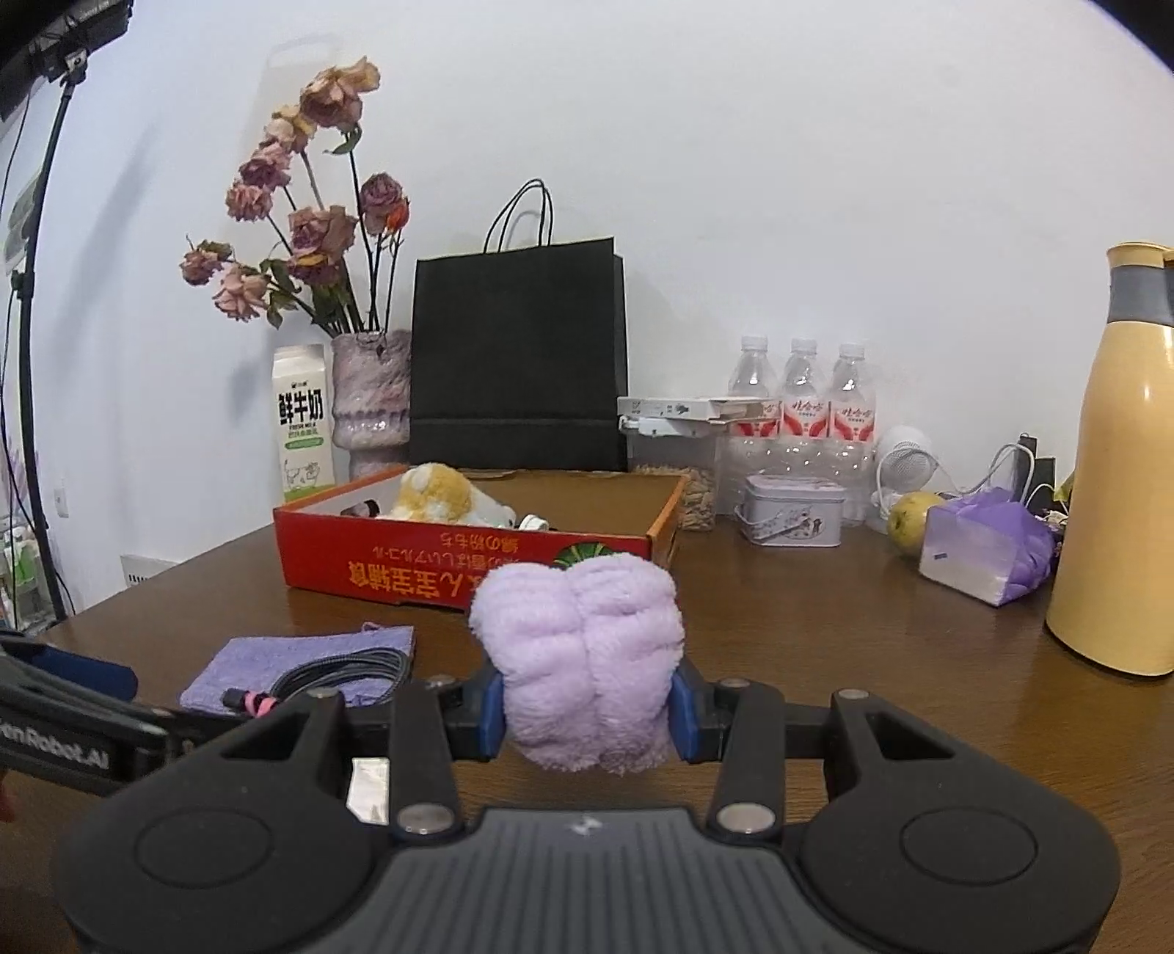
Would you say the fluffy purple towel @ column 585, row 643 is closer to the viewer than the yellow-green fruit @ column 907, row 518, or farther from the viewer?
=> Closer.
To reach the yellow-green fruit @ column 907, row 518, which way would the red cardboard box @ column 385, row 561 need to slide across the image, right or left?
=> Right.
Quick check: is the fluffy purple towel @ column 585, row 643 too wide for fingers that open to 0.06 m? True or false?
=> False.
